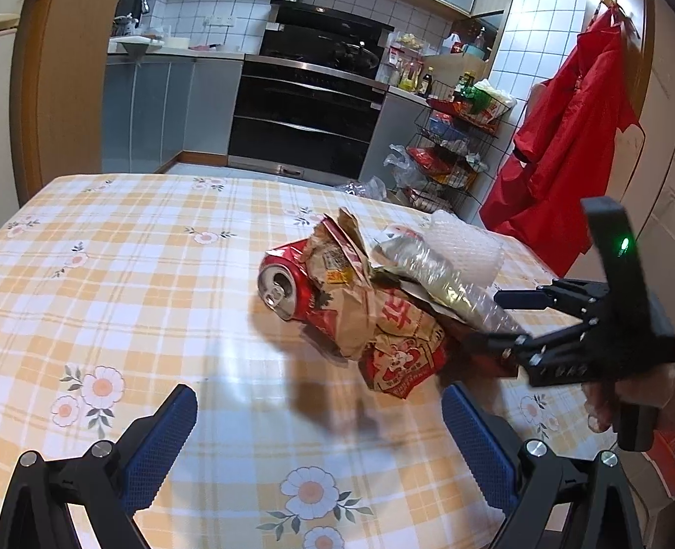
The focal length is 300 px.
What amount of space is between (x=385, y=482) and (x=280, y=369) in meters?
0.124

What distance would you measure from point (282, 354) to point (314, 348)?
0.103 ft

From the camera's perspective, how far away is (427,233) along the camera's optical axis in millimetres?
417

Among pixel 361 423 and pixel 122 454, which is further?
pixel 361 423

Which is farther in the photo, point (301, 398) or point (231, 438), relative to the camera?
point (301, 398)

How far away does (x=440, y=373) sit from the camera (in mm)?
284

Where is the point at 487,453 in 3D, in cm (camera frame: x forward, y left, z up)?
(7.3, -4.7, -5.3)

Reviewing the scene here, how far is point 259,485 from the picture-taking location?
0.157 m

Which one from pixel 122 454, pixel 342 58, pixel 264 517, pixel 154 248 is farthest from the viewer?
pixel 342 58

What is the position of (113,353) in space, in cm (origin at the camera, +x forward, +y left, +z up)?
(19.3, 18.2, -6.1)

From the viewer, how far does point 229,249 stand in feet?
1.141

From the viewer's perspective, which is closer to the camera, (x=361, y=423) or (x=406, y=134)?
(x=361, y=423)

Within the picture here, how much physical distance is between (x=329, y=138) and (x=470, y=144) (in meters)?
0.914

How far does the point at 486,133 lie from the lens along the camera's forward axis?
51.50 inches

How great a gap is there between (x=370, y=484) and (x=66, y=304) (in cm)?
31.4

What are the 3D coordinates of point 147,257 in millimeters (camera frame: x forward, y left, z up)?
(294, 212, 23)

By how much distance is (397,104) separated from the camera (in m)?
1.694

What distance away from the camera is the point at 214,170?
1.768 meters

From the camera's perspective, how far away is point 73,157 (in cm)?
57.1

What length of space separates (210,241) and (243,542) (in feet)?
1.053

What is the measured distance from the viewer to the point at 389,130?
1.804 m

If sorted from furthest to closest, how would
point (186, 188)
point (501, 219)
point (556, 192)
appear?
point (501, 219) → point (556, 192) → point (186, 188)

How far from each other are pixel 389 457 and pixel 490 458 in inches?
6.06
